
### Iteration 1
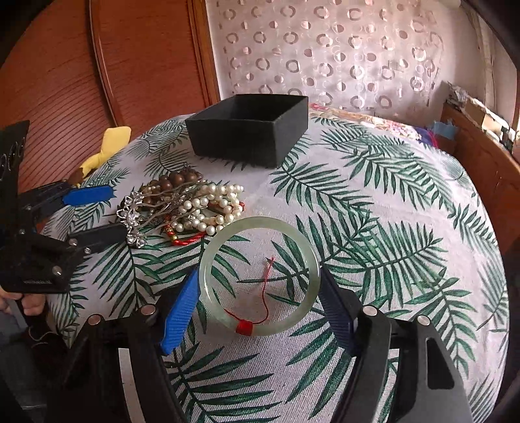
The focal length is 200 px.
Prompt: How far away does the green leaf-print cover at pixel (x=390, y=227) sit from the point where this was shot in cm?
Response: about 14.9 cm

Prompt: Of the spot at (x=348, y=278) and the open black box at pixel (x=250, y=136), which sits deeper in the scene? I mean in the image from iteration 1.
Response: the open black box at pixel (x=250, y=136)


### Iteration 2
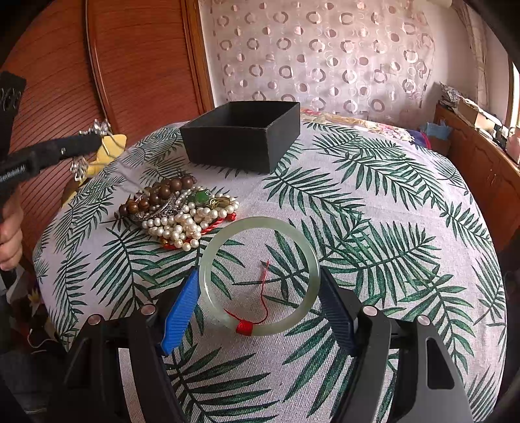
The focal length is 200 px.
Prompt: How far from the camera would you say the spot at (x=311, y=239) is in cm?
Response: about 15.8 cm

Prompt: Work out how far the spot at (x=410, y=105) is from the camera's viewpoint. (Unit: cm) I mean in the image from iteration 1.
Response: about 129.7 cm

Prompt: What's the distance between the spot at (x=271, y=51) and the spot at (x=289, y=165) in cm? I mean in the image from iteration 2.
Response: about 204.8 cm

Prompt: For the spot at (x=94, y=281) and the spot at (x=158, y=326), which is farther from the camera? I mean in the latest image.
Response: the spot at (x=94, y=281)

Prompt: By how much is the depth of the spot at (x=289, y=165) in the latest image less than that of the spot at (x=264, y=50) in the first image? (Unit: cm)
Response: 127.4 cm

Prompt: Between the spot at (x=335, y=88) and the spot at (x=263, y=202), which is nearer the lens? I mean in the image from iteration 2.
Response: the spot at (x=263, y=202)

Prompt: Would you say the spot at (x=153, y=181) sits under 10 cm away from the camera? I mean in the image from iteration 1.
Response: no

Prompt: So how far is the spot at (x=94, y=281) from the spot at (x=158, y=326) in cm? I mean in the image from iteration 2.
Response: about 15.0 cm

